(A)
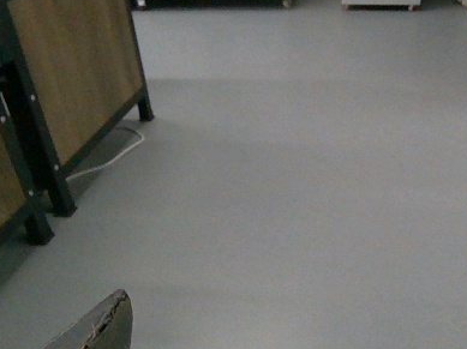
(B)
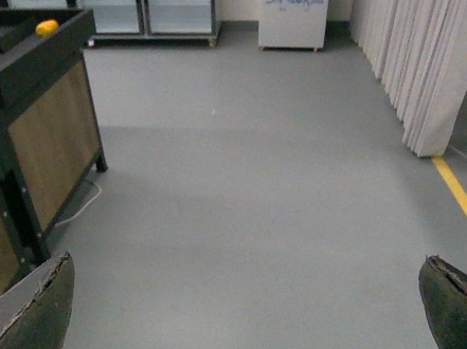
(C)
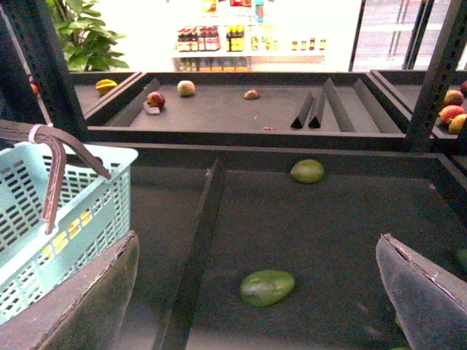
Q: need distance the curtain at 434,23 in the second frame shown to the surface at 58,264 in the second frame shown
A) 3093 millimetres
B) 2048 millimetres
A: B) 2048 millimetres
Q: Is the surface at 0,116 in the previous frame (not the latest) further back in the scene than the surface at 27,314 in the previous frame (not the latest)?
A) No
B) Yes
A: B) Yes
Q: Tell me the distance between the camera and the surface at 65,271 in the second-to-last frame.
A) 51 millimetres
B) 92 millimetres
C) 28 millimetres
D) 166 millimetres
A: B) 92 millimetres
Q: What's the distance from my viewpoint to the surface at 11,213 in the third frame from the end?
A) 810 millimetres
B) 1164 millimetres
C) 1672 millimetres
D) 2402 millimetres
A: B) 1164 millimetres
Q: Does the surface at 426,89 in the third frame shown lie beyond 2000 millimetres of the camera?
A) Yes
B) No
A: B) No
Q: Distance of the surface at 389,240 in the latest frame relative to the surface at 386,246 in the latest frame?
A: 2 millimetres.
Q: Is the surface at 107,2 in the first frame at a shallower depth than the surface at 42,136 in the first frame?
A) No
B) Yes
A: A) No
